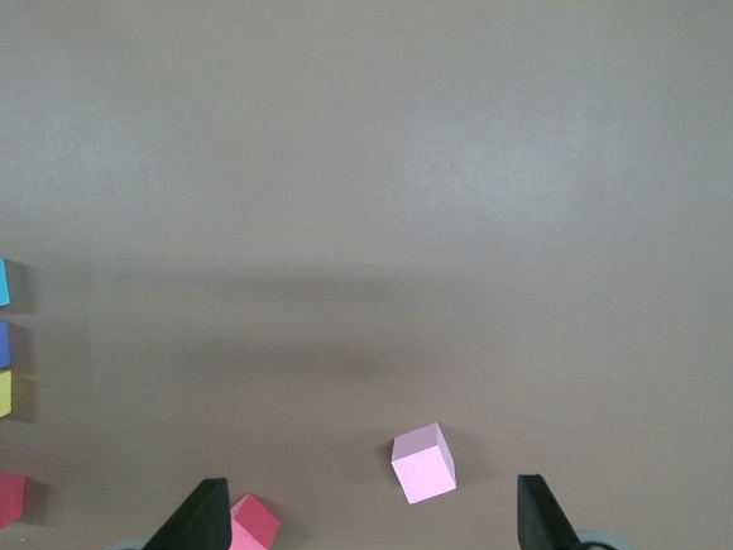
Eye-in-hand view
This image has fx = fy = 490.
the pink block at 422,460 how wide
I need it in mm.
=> The span of the pink block at 422,460 from edge to edge is 68 mm.
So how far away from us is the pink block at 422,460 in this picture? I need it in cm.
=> The distance from the camera to the pink block at 422,460 is 57.0 cm.
